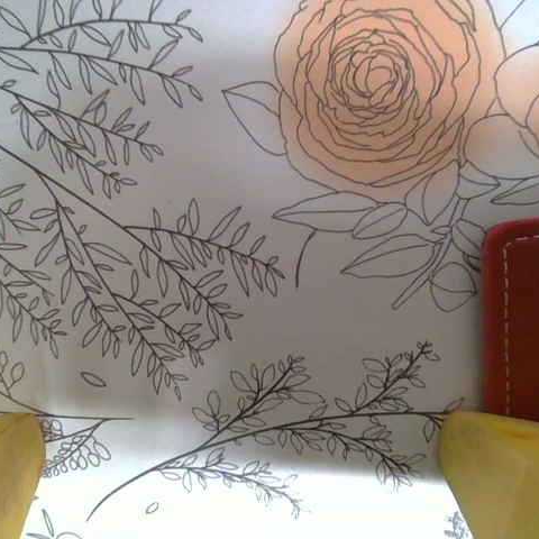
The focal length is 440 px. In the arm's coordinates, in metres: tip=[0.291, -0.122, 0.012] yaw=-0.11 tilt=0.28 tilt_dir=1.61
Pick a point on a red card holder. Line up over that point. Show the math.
Red card holder: at (529, 252)
Where the gripper would land: (258, 427)
Error right in the picture ~ 0.052 m
Error up in the picture ~ 0.039 m
Picture right, in the arm's axes = (cos(yaw), sin(yaw)) = (cos(-0.11), sin(-0.11)) = (0.994, -0.110)
Picture up, in the arm's axes = (-sin(yaw), cos(yaw)) = (0.110, 0.994)
Move = error right * picture right + error up * picture up = 0.052 * (0.994, -0.110) + 0.039 * (0.110, 0.994) = (0.056, 0.033) m
New position = tip + move = (0.291, -0.122) + (0.056, 0.033) = (0.347, -0.089) m
Distance to move = sqrt(0.056**2 + 0.033**2) = 0.065 m
Lined up before the move (within 0.02 m)? 0.065 >= 0.02, so no
